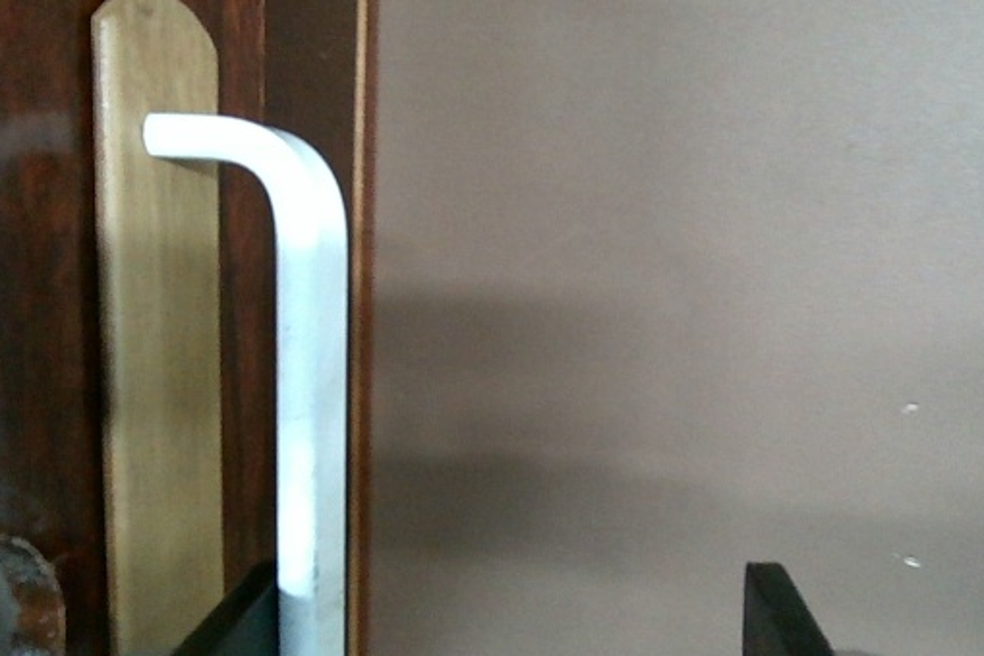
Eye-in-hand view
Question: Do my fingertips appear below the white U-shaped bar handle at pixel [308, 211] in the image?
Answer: yes

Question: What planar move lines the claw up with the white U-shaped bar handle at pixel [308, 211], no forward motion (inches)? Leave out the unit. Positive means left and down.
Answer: +1, -3

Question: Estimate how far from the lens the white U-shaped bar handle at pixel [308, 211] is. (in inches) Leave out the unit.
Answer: 5

